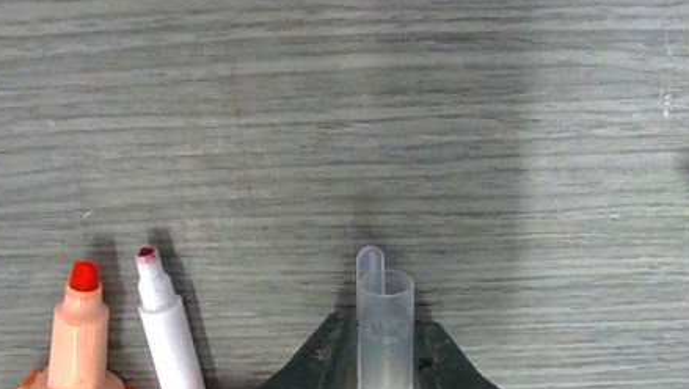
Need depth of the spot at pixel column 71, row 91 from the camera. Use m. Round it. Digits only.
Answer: 0.13
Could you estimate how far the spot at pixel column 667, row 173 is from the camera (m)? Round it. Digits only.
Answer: 0.13
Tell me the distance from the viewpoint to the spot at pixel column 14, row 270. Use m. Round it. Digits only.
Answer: 0.15
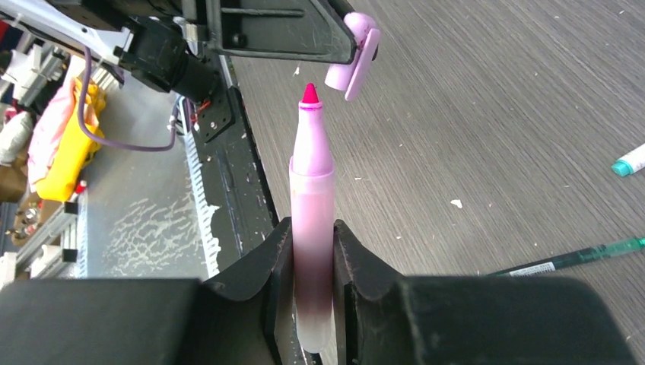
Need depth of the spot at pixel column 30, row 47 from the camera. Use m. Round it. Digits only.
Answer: 1.13
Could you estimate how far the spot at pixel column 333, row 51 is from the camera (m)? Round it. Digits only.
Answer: 0.17
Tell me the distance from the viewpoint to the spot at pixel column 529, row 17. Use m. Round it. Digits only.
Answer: 0.30
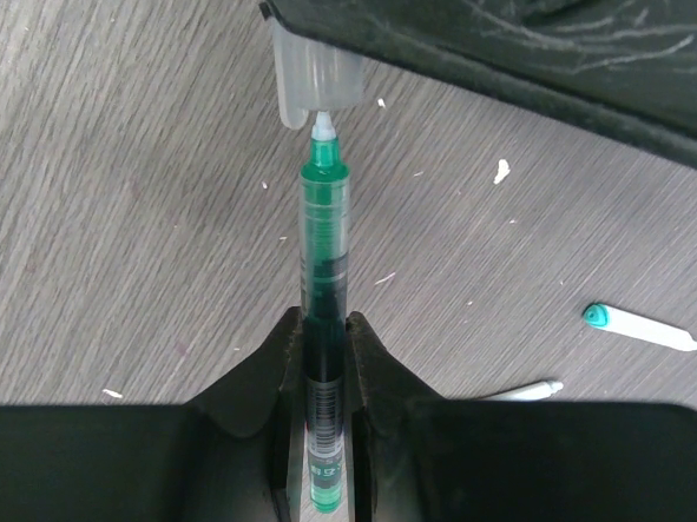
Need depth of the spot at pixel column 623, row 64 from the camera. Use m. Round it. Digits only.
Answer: 0.07
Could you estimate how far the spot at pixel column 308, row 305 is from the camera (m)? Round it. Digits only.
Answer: 0.11
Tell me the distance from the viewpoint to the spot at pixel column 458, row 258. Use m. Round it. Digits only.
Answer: 0.23
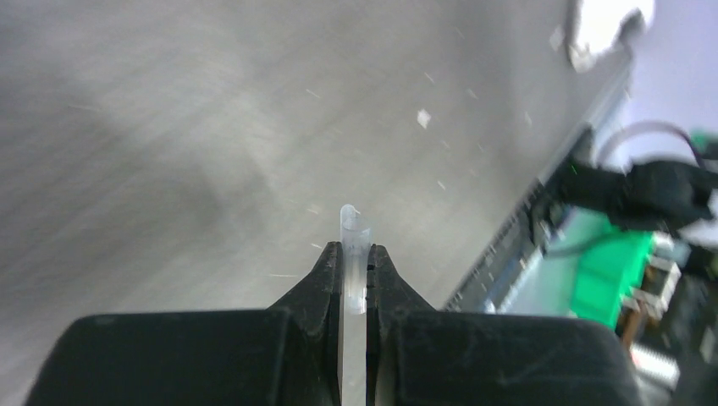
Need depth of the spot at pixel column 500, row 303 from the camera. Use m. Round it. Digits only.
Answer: 0.47
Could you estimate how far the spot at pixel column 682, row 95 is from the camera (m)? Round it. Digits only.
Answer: 0.61
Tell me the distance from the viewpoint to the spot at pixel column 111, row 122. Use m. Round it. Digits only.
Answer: 0.13
